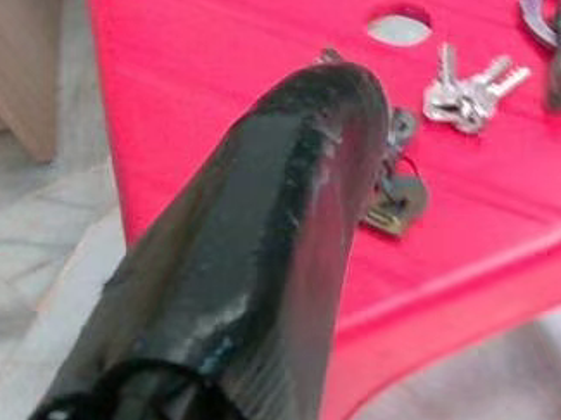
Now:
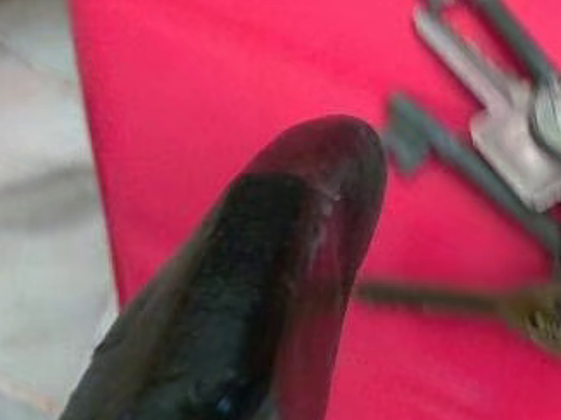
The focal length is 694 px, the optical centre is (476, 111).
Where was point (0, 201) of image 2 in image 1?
out of view
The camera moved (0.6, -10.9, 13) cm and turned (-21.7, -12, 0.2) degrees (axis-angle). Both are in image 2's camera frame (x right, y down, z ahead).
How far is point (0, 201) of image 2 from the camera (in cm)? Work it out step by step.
Same point in image 1: out of view, so can't triangulate
Estimated depth ≈ 65.7 cm
